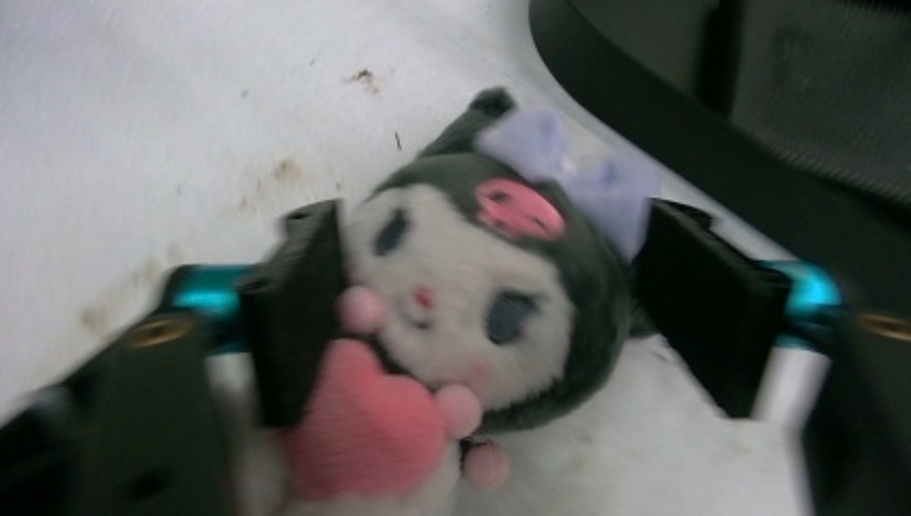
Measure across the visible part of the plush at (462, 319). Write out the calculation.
True size ≈ 5.1 cm
Endpoints: (353, 287), (612, 364)
Size in the image = √((612 − 353)² + (364 − 287)²) = 270 px
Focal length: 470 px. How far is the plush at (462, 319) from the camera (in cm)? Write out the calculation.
Depth = focal length × true size ÷ size in the image = 470 × 5.1 ÷ 270 = 8.9 cm
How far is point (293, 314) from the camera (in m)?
0.073
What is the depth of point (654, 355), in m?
0.137
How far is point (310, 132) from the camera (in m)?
0.165
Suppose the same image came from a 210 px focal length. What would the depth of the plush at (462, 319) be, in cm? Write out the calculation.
Depth = focal length × true size ÷ size in the image = 210 × 5.1 ÷ 270 = 4.0 cm
